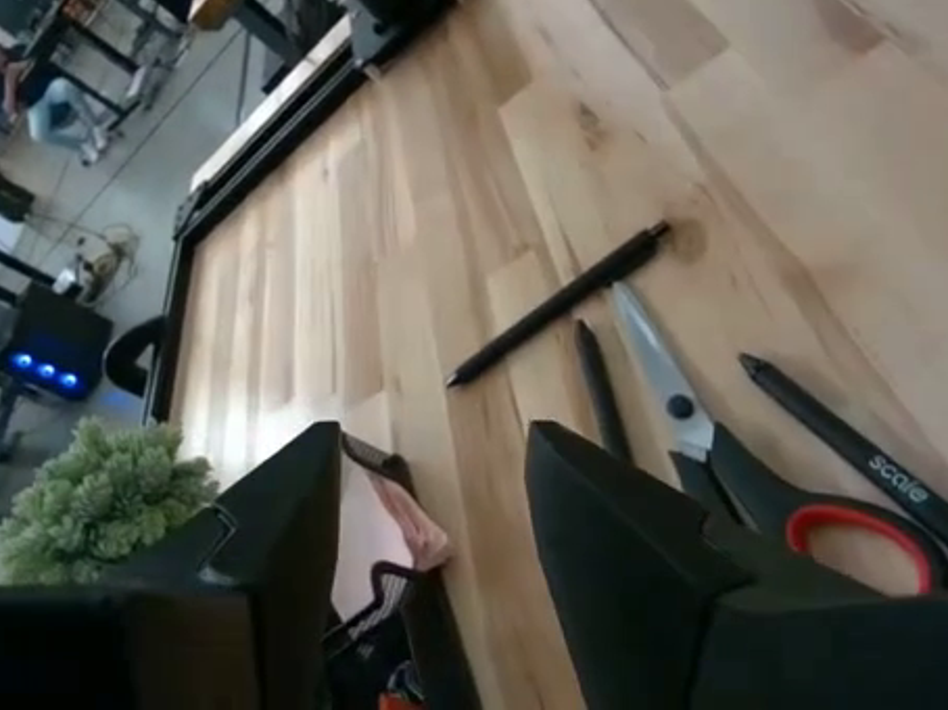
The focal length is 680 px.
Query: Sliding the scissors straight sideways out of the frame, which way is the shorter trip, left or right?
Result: right
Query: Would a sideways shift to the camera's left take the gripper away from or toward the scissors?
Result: away from
